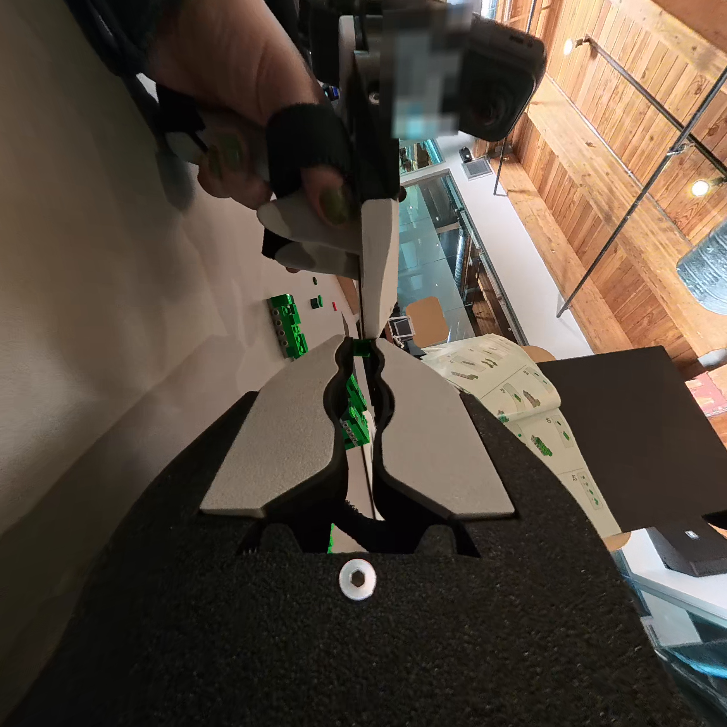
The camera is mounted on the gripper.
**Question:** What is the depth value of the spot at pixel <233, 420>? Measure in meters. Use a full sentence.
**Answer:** The camera sees the spot at pixel <233, 420> at a depth of 0.084 meters.

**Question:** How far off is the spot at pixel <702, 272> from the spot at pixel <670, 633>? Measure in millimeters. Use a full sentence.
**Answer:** The straight-line distance between the spot at pixel <670, 633> and the spot at pixel <702, 272> is 3127 millimeters.

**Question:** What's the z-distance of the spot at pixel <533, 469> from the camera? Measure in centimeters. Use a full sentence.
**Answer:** The distance between the lens and the spot at pixel <533, 469> is 7.2 centimeters.

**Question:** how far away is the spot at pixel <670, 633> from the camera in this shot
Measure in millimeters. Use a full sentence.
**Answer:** Relative to the camera, the spot at pixel <670, 633> sits at a depth of 2769 millimeters.

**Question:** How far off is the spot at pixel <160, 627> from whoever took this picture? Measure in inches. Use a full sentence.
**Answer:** From the viewpoint of this photo, the spot at pixel <160, 627> is 1.7 inches away.

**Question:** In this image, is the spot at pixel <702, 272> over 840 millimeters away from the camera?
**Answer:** Yep.

